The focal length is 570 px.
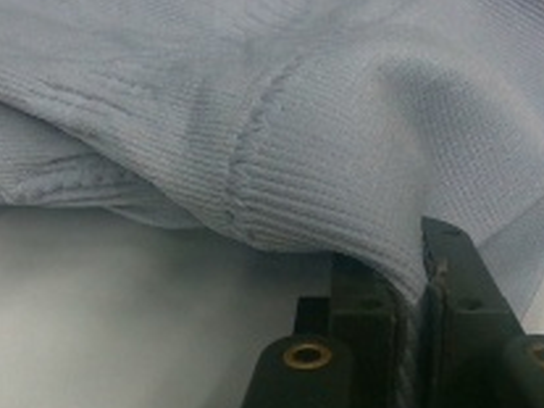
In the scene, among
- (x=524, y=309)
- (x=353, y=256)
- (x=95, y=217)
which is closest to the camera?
(x=353, y=256)

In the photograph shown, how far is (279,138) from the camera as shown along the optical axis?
0.094 m

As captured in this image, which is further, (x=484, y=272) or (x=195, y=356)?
(x=195, y=356)

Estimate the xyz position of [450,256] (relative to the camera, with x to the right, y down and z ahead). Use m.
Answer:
(0.030, 0.009, 0.092)

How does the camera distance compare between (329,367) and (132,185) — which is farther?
(132,185)

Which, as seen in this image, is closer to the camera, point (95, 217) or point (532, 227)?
point (532, 227)

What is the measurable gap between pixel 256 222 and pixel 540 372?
0.050 m

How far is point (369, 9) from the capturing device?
5.46 inches

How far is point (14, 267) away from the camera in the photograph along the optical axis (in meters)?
0.152

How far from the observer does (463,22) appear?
0.137 metres

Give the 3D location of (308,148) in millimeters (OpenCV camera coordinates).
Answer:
(6, -9, 93)

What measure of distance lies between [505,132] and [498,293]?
5.0cm

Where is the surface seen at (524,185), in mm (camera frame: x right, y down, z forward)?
(55, -4, 120)

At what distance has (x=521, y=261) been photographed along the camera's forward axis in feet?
0.408

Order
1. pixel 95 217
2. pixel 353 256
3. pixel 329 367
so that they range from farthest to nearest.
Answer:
pixel 95 217 → pixel 353 256 → pixel 329 367

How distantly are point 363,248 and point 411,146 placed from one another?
2.9 centimetres

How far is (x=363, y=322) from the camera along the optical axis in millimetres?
79

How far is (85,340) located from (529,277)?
0.106 meters

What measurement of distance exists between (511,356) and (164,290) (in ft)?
0.312

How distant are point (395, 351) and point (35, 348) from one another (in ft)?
0.312

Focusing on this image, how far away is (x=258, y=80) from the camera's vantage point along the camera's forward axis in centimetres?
10.0

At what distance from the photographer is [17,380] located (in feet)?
0.449

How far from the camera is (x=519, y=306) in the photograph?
0.123 metres
